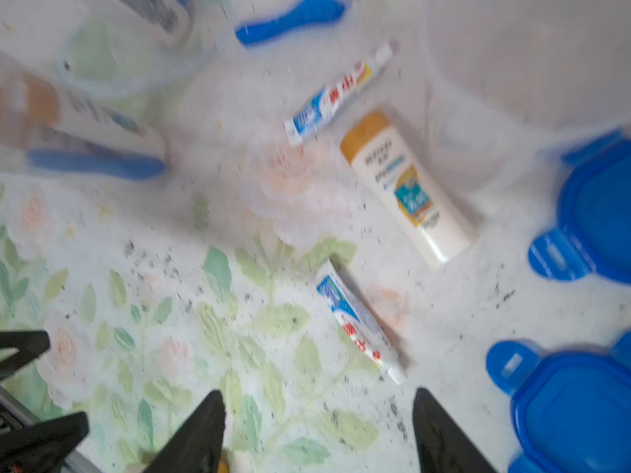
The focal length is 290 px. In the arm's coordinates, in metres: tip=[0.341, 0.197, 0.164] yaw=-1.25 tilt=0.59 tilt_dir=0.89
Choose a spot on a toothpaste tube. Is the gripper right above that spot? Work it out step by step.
Toothpaste tube: at (358, 320)
Spot straight below the gripper: (383, 305)
Gap right in the image ≈ -0.017 m
Gap up in the image ≈ -0.011 m
Image right, in the arm's axes = (cos(yaw), sin(yaw)) = (cos(-1.25), sin(-1.25)) = (0.315, -0.949)
Image up, in the arm's axes = (-sin(yaw), cos(yaw)) = (0.949, 0.315)
Move = gap right × image right + gap up × image up = -0.017 × (0.315, -0.949) + (-0.011) × (0.949, 0.315) = (-0.016, 0.013) m
Target = tip + move = (0.341, 0.197) + (-0.016, 0.013) = (0.325, 0.210) m
Distance to move = √((-0.016)² + 0.013²) = 0.021 m
Lined up (within 0.02 m)? 0.021 ≥ 0.02, so no
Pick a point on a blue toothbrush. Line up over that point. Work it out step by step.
Blue toothbrush: at (290, 19)
Spot straight below the gripper: (383, 305)
Gap right in the image ≈ -0.079 m
Gap up in the image ≈ 0.234 m
Image right, in the arm's axes = (cos(yaw), sin(yaw)) = (cos(-1.25), sin(-1.25)) = (0.315, -0.949)
Image up, in the arm's axes = (-sin(yaw), cos(yaw)) = (0.949, 0.315)
Move = gap right × image right + gap up × image up = -0.079 × (0.315, -0.949) + 0.234 × (0.949, 0.315) = (0.197, 0.149) m
Target = tip + move = (0.341, 0.197) + (0.197, 0.149) = (0.538, 0.346) m
Distance to move = √(0.197² + 0.149²) = 0.247 m
Lined up before the move (within 0.02 m)? 0.247 ≥ 0.02, so no
